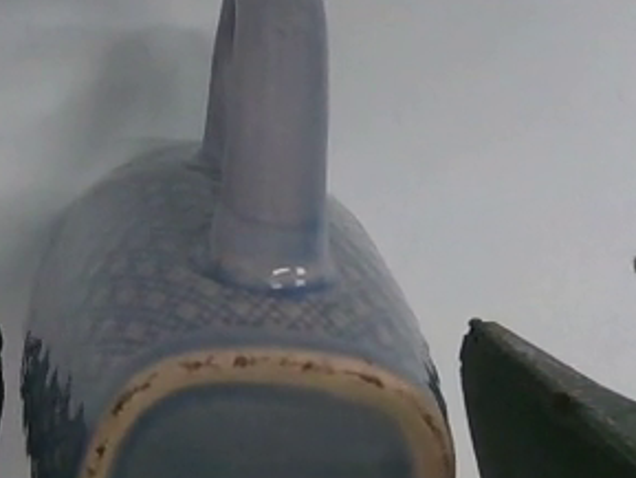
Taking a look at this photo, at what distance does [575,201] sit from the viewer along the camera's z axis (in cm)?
18.9

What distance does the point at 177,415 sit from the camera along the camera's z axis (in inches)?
3.44

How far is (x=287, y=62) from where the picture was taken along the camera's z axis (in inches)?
4.17

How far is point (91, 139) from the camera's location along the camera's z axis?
166mm

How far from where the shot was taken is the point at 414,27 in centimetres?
17.4

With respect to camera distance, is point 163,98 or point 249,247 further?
point 163,98

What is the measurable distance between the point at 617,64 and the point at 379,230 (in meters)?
0.06

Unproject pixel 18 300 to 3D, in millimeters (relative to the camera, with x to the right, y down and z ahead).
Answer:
(-61, 12, 170)

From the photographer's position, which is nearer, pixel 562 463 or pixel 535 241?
pixel 562 463

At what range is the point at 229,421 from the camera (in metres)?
0.09

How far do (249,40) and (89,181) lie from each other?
2.81 inches

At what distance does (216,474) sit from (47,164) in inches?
3.74

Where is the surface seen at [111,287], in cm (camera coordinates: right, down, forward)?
(-2.5, 0.6, 10.2)

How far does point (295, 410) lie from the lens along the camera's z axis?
8.9cm

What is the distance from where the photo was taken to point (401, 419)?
9.2 centimetres

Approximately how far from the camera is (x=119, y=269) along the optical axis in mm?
104

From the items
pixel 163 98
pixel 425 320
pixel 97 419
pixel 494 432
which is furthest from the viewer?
pixel 425 320

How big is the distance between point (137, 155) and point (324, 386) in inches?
3.65

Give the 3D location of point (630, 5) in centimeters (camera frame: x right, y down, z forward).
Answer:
(6.4, -4.8, 18.2)

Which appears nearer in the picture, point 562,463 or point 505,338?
point 562,463

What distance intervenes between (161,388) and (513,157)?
118 millimetres

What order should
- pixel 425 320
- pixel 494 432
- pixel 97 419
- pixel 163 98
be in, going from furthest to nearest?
pixel 425 320 > pixel 163 98 > pixel 494 432 > pixel 97 419
